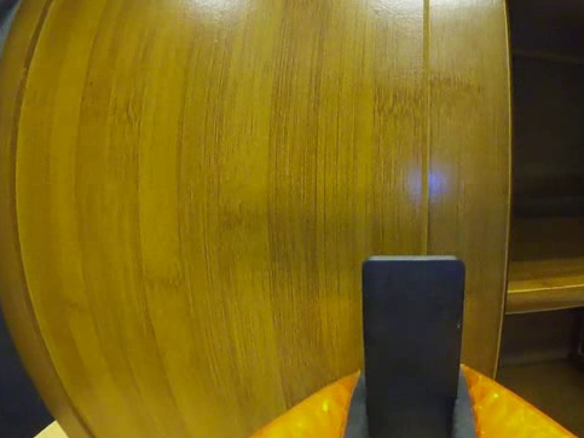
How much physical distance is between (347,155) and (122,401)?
0.188 metres

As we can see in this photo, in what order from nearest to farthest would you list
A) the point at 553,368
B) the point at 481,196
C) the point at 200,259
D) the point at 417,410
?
the point at 417,410 → the point at 481,196 → the point at 200,259 → the point at 553,368

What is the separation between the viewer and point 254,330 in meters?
0.154

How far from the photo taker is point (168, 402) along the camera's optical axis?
17.2 cm

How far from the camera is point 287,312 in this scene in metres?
0.150

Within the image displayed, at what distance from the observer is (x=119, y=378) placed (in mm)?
176

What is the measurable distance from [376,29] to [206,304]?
0.465 feet

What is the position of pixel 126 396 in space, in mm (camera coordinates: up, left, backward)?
(-106, 98, -178)

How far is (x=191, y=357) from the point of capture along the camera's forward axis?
0.163 m

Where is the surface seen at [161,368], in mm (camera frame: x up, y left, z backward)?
(-80, 68, -168)

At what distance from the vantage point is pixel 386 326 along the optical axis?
0.335 feet

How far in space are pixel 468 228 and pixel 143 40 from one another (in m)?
0.164

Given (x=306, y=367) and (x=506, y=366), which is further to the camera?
(x=506, y=366)

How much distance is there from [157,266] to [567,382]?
52.7 cm

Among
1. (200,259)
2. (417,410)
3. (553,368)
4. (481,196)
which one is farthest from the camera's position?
(553,368)

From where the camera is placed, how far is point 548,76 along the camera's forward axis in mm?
397

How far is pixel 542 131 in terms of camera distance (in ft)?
1.356

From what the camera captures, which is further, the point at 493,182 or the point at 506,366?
the point at 506,366

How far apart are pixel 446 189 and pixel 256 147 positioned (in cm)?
7.3

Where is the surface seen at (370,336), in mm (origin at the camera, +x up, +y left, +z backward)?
(-38, -21, -104)

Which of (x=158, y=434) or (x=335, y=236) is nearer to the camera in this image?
(x=335, y=236)

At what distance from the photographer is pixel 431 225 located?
13.3 centimetres
